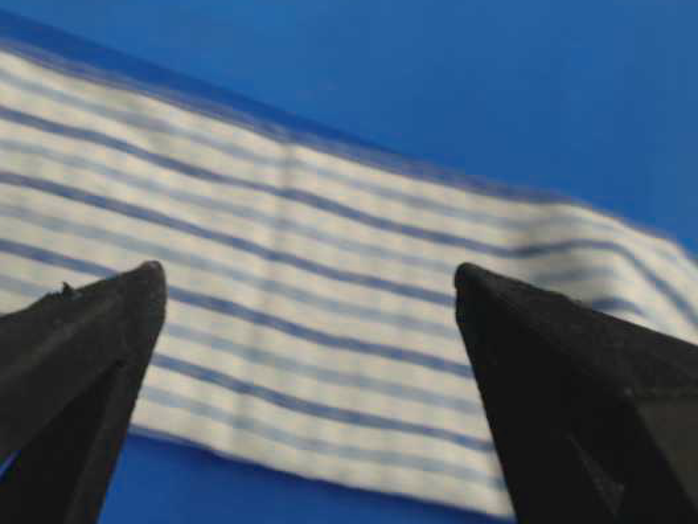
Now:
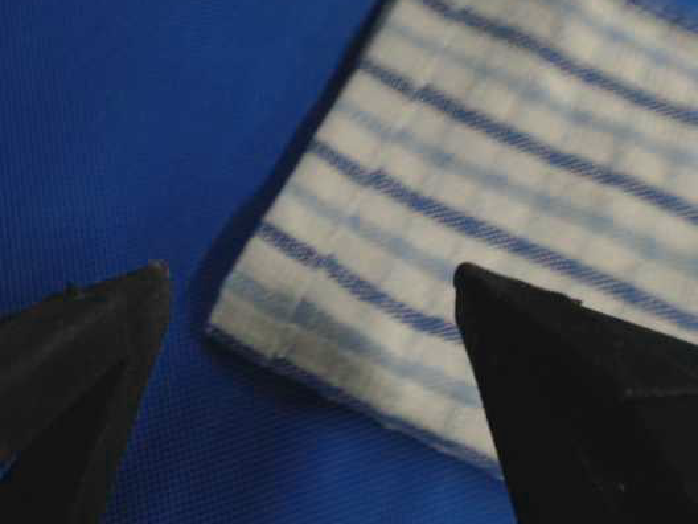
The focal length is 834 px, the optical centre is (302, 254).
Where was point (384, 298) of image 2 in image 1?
out of view
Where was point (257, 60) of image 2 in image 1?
out of view
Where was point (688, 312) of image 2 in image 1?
[84, 260]
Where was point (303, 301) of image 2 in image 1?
out of view
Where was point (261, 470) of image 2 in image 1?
out of view
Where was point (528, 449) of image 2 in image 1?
on the gripper
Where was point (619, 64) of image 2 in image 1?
[36, 106]
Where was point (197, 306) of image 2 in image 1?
out of view
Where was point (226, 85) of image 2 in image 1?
out of view
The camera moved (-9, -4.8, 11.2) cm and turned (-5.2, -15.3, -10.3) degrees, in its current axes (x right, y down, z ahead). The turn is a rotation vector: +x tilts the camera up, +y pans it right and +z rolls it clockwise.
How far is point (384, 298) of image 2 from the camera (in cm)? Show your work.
Same point in image 1: out of view, so can't triangulate
Depth ≈ 20.3 cm
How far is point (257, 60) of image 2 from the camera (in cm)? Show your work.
Same point in image 1: out of view, so can't triangulate
Depth ≈ 22.5 cm
